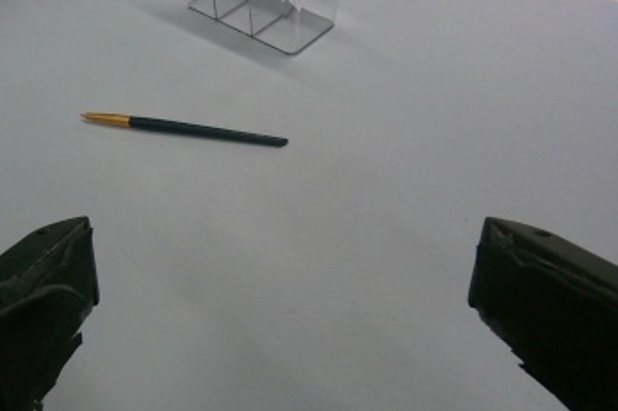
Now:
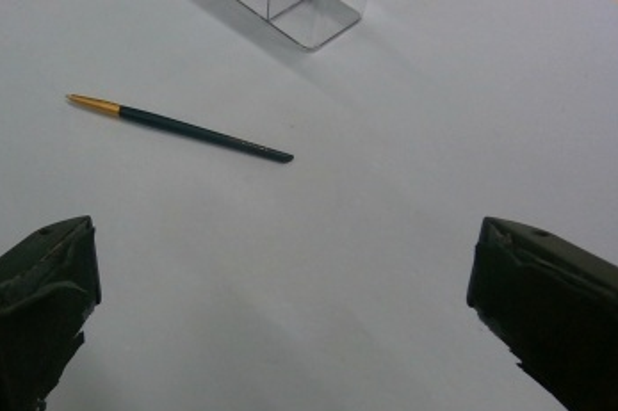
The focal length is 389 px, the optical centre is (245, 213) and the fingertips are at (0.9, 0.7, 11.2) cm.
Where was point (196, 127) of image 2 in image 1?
[197, 126]
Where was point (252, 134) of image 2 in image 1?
[247, 125]
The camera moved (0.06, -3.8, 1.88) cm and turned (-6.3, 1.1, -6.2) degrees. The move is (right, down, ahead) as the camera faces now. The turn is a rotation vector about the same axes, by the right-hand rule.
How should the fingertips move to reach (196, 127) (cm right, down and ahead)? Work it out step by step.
Same point in image 1: (197, 126)
Lens distortion: small
With the camera's turn undone = (197, 126) rotated by (6.3, -1.1, 6.2) degrees = (200, 74)
Shift in y = 74 - 127 = -53 px
Pixels from centre = 74 - 213 = -139 px
Depth = (focal length × move down - pixels from centre × move ahead) / shift = (389 × (-3.8) - (-139) × 1.88) / (-53) = (-1478.2 - (-261.32)) / (-53) = -1216.88 / (-53) = 23.0 cm
Right of the camera = (x - centre x) × depth / focal length = (196 - 245) × 23.0 / 389 = -2.9 cm
Down from the camera = (y - centre y) × depth / focal length = (127 - 213) × 23.0 / 389 = -5.1 cm
Offset = (right, down, depth) - fingertips = (-2.9, -5.1, 23.0) - (0.9, 0.7, 11.2) = (-3.8, -5.8, 11.8) cm
Between the fingers? no
